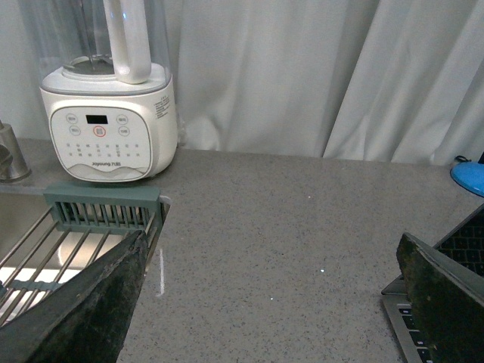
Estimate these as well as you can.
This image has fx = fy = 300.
To center on the white blender at pixel (110, 106), the arm must translate left.
Projected onto the approach axis, the distance from the fingertips to the white blender at pixel (110, 106) comes to 0.36 metres.
